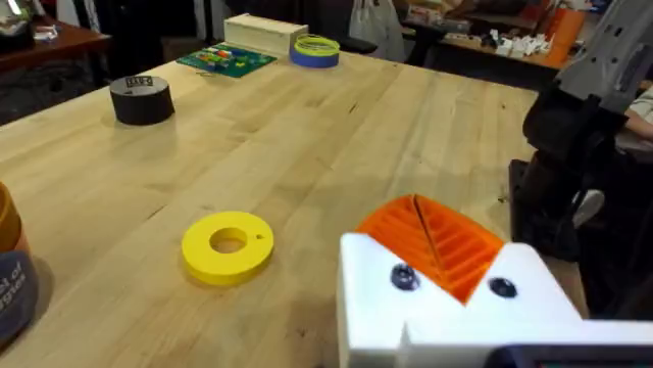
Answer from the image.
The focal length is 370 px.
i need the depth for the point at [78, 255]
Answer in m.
0.355 metres from the camera.
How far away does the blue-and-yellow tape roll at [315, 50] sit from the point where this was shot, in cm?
It's 86.2 centimetres away.
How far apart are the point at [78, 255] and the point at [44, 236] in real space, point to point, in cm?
Close to 4.9 centimetres.
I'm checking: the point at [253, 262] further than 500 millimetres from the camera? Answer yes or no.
no
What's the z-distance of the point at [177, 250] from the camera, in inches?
Somewhere near 14.6 inches.
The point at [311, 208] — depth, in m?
Around 0.444 metres.
